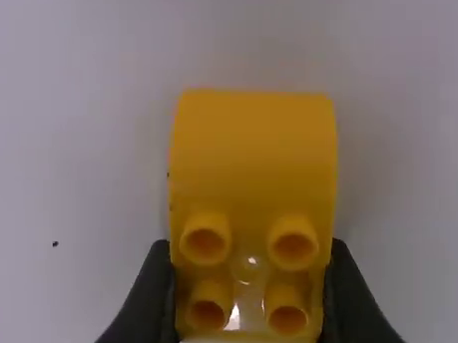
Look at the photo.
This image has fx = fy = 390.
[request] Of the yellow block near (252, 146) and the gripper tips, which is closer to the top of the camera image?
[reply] the yellow block near (252, 146)
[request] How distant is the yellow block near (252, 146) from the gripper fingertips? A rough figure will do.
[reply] 4 cm
